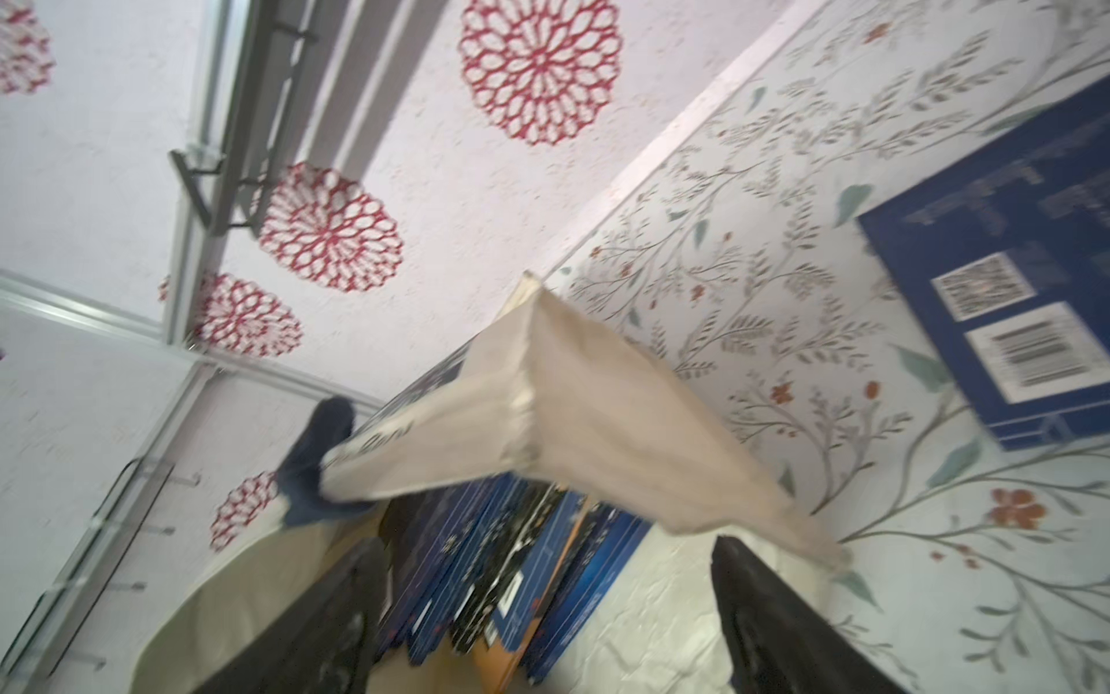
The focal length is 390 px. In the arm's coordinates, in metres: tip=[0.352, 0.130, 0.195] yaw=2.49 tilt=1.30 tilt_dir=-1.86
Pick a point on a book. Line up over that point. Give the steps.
Book: pixel (511, 571)
Going straight down, the gripper lands at: (858, 613)
Offset right in the picture ~ -0.191 m
Offset up in the picture ~ 0.031 m
Picture right, in the arm's axes = (cos(yaw), sin(yaw)) = (cos(2.49), sin(2.49)) = (-0.795, 0.606)
Picture up, in the arm's axes = (-sin(yaw), cos(yaw)) = (-0.606, -0.795)
Move = offset right * picture right + offset up * picture up = -0.191 * (-0.795, 0.606) + 0.031 * (-0.606, -0.795) = (0.133, -0.140) m
Target = tip + move = (0.352, 0.130) + (0.133, -0.140) = (0.485, -0.010) m
Distance to move = sqrt(0.133**2 + (-0.140)**2) = 0.193 m
Lined up before moving (within 0.02 m)? 0.193 >= 0.02, so no
